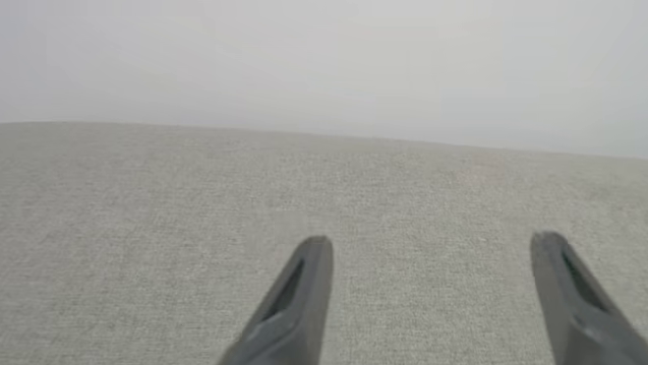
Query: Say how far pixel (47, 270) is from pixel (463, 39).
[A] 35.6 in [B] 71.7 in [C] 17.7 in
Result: C
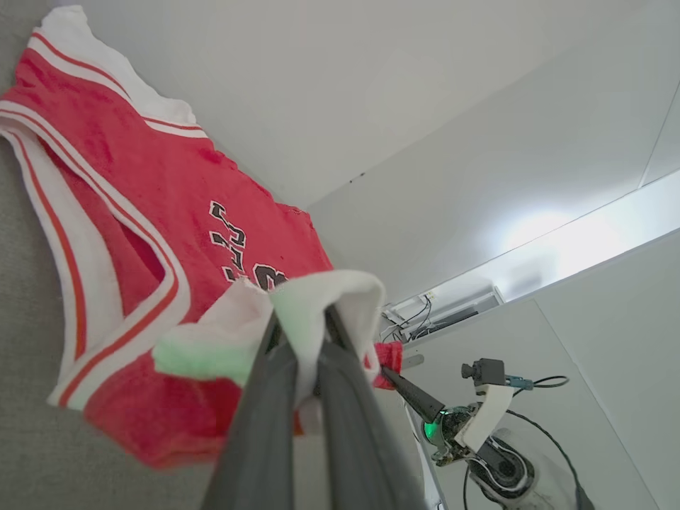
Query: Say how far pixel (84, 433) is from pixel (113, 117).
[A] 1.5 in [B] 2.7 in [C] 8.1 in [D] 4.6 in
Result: C
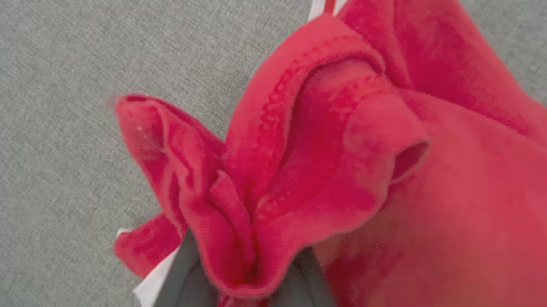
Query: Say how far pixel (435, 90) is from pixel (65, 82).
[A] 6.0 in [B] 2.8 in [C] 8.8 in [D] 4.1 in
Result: A
